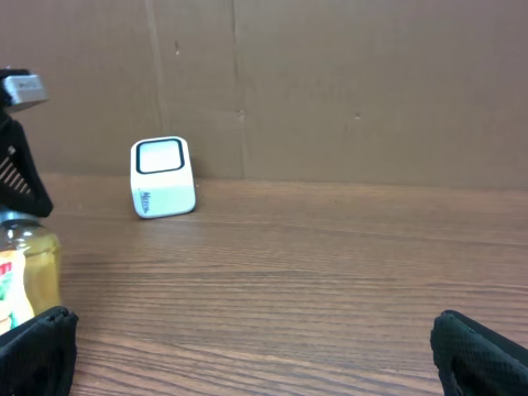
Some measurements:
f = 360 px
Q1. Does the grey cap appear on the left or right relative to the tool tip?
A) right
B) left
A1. B

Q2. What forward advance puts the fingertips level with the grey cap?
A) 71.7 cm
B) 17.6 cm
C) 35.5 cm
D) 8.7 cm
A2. B

